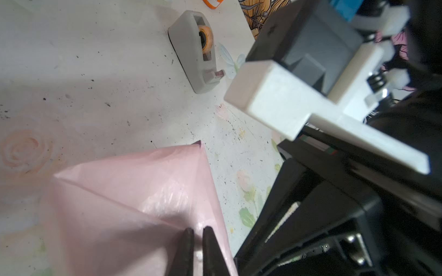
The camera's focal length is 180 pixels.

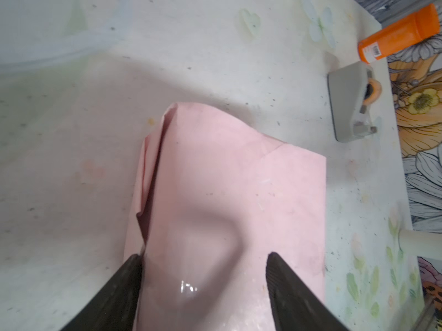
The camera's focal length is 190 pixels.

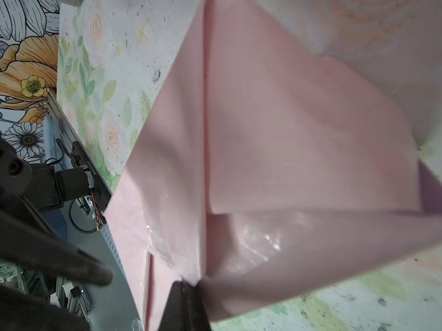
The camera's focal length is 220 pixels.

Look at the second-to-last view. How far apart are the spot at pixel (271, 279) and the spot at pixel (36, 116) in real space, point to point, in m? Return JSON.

{"answer_m": 0.172}

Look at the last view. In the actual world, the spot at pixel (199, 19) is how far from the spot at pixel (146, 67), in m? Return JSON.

{"answer_m": 0.256}

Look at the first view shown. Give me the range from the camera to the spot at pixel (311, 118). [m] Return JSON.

{"answer_m": 0.084}

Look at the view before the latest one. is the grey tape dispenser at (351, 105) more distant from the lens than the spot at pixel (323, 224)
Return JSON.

{"answer": true}

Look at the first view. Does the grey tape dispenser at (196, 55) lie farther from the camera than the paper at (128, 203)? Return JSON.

{"answer": true}

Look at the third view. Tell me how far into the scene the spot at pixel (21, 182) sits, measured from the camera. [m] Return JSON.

{"answer_m": 0.095}

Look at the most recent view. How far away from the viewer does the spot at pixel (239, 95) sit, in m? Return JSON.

{"answer_m": 0.064}

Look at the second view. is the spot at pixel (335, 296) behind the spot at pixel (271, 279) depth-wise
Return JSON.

{"answer": true}

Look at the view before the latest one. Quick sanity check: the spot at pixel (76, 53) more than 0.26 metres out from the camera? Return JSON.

{"answer": false}

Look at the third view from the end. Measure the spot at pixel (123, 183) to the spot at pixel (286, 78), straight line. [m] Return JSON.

{"answer_m": 0.081}

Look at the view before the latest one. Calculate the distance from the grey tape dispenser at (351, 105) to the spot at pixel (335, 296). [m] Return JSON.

{"answer_m": 0.278}

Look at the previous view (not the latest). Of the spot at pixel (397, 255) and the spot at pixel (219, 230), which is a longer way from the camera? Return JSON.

{"answer": "spot at pixel (397, 255)"}

